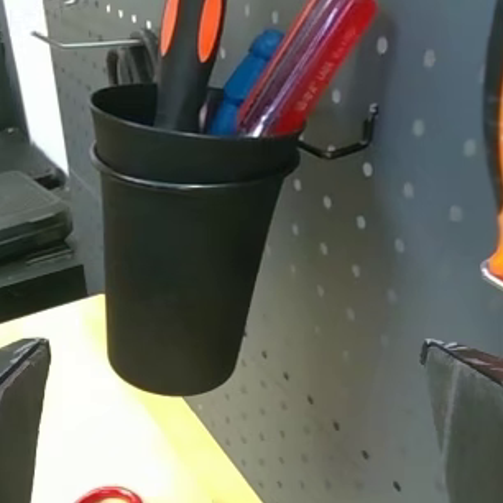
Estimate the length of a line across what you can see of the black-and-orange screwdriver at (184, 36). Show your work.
Real size: about 2.3 cm
Opposite edges: (162, 32), (218, 42)
Size in pixels = sqrt((218 - 162)^2 + (42 - 32)^2) = 57 px
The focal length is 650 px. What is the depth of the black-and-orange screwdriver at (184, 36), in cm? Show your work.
Distance from the camera = focal length * real size / size in pixels = 650 * 2.3 / 57 = 26.2 cm
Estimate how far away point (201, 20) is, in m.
0.249
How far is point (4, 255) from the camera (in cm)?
100.2
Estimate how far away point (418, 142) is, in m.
0.244
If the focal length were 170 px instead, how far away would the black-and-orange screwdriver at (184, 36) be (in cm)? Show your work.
Distance from the camera = focal length * real size / size in pixels = 170 * 2.3 / 57 = 6.9 cm
